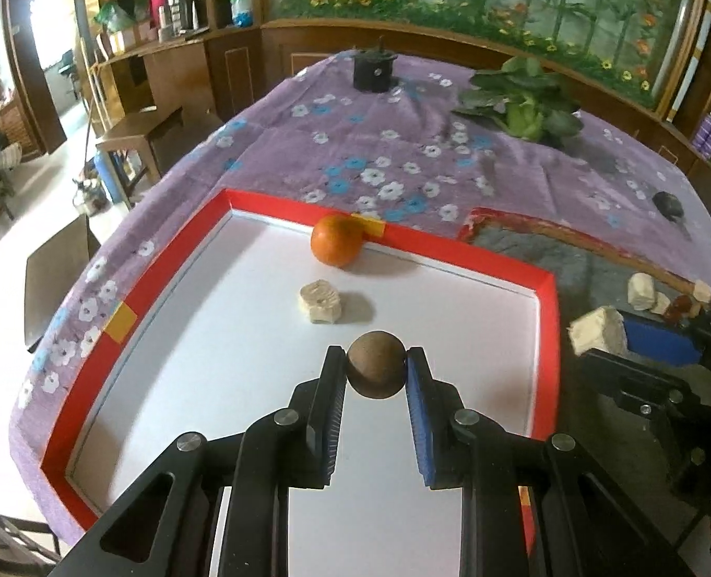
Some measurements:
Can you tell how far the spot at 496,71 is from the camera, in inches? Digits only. 11.9
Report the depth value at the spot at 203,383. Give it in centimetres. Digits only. 17.2
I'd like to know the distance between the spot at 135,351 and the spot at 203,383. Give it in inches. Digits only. 2.4
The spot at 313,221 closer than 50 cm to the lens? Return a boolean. true
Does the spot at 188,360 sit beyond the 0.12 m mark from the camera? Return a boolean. true
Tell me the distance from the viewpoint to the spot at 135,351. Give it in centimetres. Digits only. 18.0
